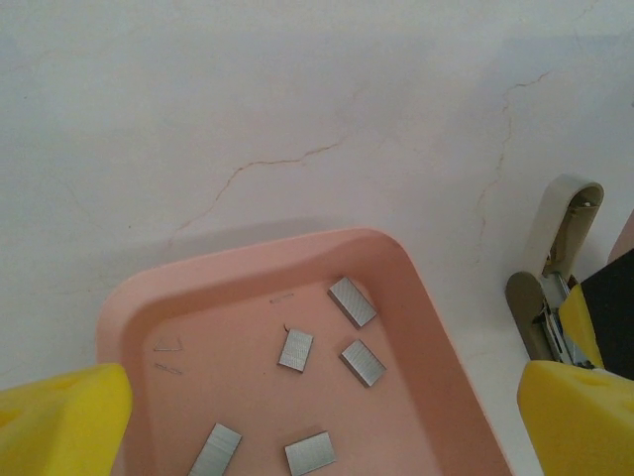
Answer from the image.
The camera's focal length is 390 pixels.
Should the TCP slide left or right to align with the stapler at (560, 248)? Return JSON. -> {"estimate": "right"}
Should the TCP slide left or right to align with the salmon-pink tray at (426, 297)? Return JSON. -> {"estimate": "right"}
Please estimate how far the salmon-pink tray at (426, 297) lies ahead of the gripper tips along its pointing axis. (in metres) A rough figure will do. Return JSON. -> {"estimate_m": 0.07}
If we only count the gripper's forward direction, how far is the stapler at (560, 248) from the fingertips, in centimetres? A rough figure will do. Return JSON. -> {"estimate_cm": 11}
